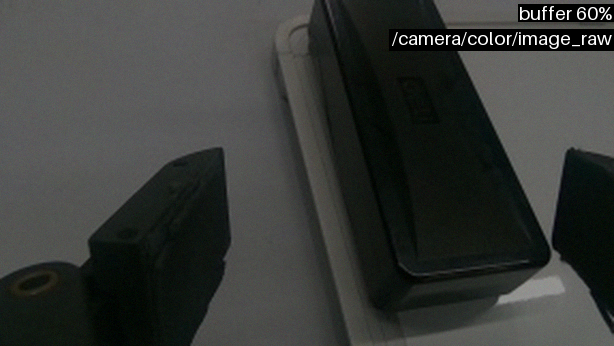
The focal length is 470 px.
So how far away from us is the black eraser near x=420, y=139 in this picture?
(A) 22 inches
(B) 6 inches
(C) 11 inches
(B) 6 inches

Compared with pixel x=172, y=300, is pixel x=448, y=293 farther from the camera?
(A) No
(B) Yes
(B) Yes

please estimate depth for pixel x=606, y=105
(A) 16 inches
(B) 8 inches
(B) 8 inches

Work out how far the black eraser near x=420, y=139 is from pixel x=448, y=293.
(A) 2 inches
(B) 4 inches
(A) 2 inches

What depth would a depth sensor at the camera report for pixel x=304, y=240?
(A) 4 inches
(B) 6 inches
(B) 6 inches

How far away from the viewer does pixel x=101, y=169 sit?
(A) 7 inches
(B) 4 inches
(A) 7 inches

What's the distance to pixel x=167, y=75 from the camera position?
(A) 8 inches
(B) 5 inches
(A) 8 inches

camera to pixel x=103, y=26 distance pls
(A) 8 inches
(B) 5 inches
(A) 8 inches

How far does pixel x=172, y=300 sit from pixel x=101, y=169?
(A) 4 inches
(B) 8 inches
(A) 4 inches

